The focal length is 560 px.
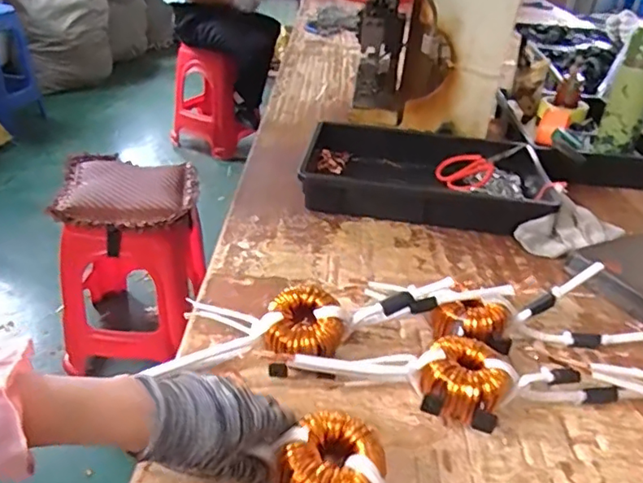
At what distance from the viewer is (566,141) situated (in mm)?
980

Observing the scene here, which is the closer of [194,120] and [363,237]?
[363,237]

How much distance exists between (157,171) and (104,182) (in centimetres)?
13.5

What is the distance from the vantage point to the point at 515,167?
0.942 meters

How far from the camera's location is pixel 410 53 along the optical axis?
3.685 ft

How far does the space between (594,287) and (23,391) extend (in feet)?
2.121

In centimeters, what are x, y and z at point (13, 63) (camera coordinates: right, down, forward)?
(-137.3, -79.4, 249.4)

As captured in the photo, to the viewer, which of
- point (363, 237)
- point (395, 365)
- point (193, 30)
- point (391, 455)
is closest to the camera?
point (391, 455)

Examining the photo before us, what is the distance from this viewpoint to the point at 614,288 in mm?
708

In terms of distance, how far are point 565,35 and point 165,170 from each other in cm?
134.9

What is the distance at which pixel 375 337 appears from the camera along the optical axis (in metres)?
0.604

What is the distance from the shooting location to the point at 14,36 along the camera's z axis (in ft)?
7.979

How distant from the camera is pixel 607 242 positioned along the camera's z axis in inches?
30.32

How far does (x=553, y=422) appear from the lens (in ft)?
1.715

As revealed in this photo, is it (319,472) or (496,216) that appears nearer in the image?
(319,472)

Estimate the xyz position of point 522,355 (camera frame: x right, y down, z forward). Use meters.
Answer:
(0.217, 0.124, 0.613)

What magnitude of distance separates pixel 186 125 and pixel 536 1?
152.5cm

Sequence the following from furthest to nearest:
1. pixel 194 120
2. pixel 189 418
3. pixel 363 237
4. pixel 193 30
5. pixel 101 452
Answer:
1. pixel 194 120
2. pixel 193 30
3. pixel 101 452
4. pixel 363 237
5. pixel 189 418

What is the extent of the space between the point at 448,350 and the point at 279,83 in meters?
0.918

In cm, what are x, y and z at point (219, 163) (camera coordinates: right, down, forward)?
(-44.4, -33.8, 243.7)

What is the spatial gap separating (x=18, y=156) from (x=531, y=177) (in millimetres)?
2182

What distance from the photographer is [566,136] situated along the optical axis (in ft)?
3.240

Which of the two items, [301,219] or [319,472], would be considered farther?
[301,219]
